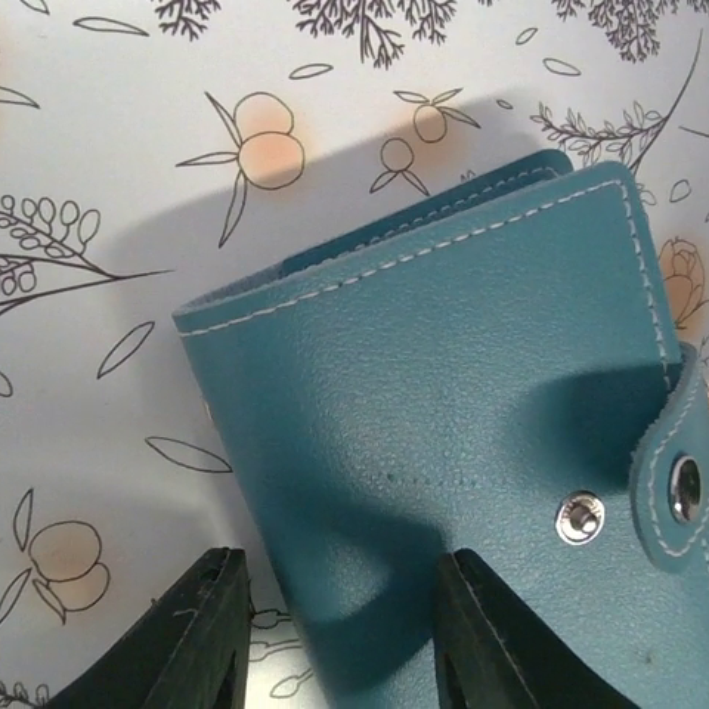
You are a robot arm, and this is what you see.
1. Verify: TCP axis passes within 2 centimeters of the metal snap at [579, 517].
no
